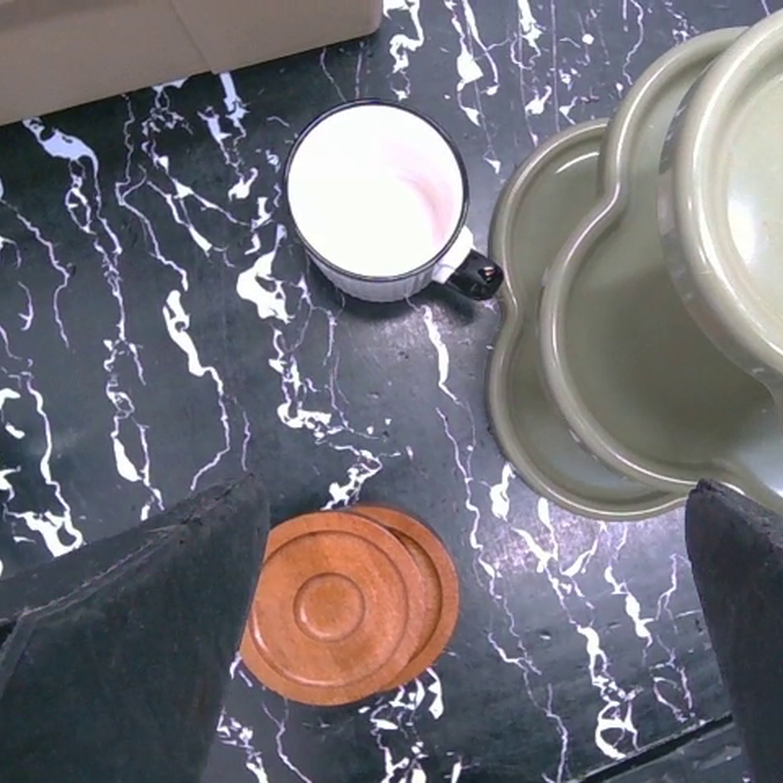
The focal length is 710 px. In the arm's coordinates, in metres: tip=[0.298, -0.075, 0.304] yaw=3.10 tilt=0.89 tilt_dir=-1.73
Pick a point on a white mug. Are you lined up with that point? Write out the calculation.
White mug: at (374, 163)
Where the gripper would land, going straight down: (413, 429)
Error right in the picture ≈ -0.022 m
Error up in the picture ≈ 0.131 m
Picture right, in the arm's axes = (cos(yaw), sin(yaw)) = (cos(3.10), sin(3.10)) = (-0.999, 0.042)
Picture up, in the arm's axes = (-sin(yaw), cos(yaw)) = (-0.042, -0.999)
Move = error right × picture right + error up × picture up = -0.022 × (-0.999, 0.042) + 0.131 × (-0.042, -0.999) = (0.016, -0.132) m
Goal = tip + move = (0.298, -0.075) + (0.016, -0.132) = (0.314, -0.207) m
Distance to move = √(0.016² + (-0.132)²) = 0.133 m
Lined up (within 0.02 m)? 0.133 ≥ 0.02, so no
